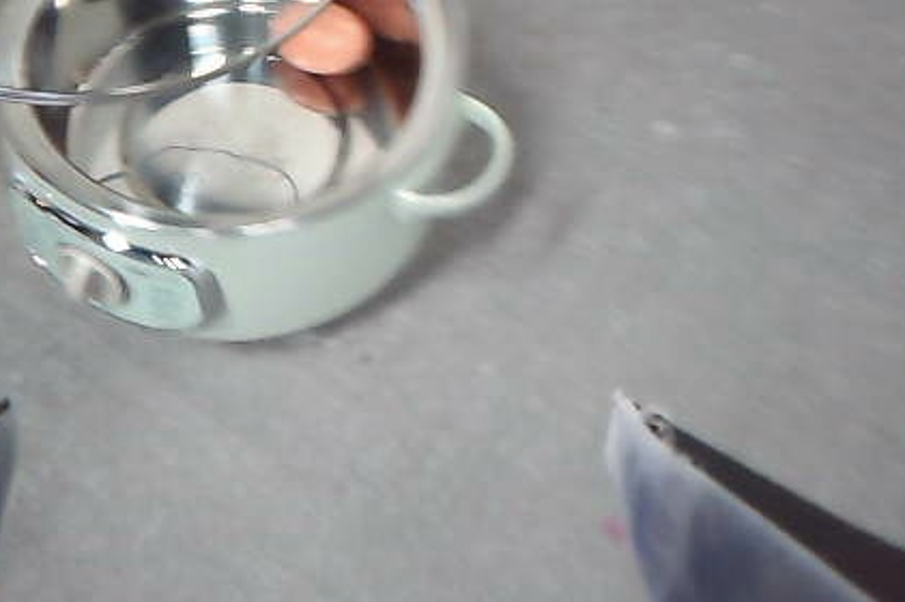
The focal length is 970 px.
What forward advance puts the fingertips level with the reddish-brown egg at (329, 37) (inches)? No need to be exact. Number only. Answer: 18
